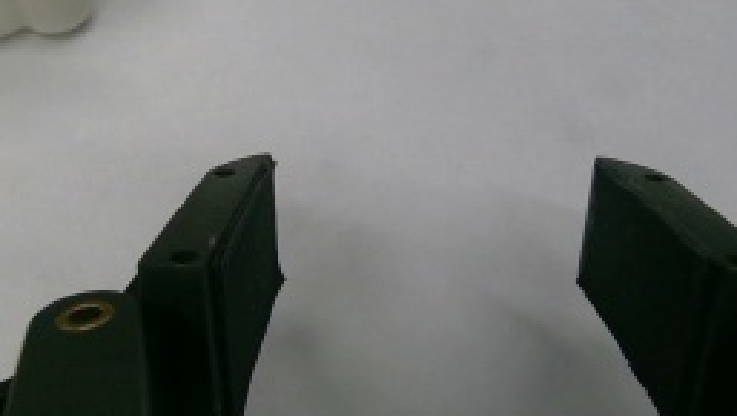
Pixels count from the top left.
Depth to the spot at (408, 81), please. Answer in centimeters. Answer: 15 centimeters.
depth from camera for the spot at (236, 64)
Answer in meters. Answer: 0.15 meters.
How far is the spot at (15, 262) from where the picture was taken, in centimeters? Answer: 12 centimeters.
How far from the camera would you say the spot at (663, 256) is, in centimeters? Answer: 8 centimeters.
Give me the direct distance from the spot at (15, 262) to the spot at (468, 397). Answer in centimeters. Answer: 9 centimeters.
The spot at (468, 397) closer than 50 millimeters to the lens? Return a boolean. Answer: False
